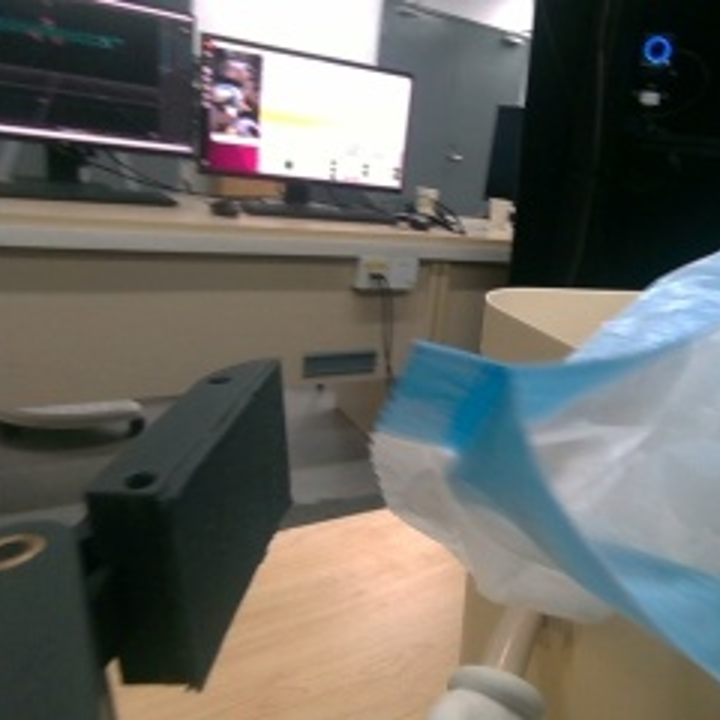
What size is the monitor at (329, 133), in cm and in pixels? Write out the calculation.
Real span ≈ 57.1 cm
Endpoints: (201, 108), (404, 149)
Apparent span = √((404 - 201)² + (149 - 108)²) = 207 px
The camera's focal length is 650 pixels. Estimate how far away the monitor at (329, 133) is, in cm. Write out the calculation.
Depth = focal length · real span / apparent span = 650 · 57.1 / 207 = 179.3 cm
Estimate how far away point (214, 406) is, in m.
0.082
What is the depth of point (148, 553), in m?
0.066
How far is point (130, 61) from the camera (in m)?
1.564
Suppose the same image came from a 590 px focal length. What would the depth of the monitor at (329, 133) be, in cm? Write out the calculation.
Depth = focal length · real span / apparent span = 590 · 57.1 / 207 = 162.7 cm
